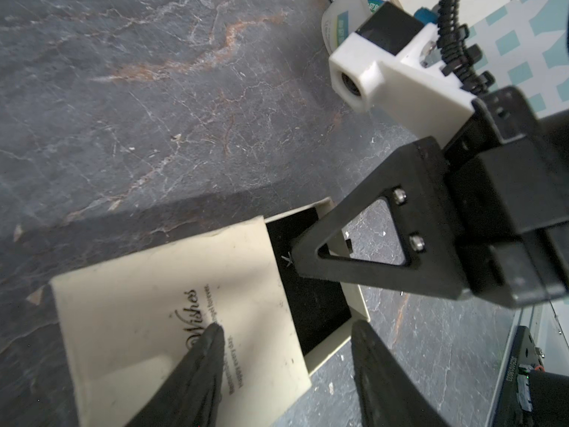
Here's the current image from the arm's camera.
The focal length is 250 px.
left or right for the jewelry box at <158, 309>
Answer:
My answer: left.
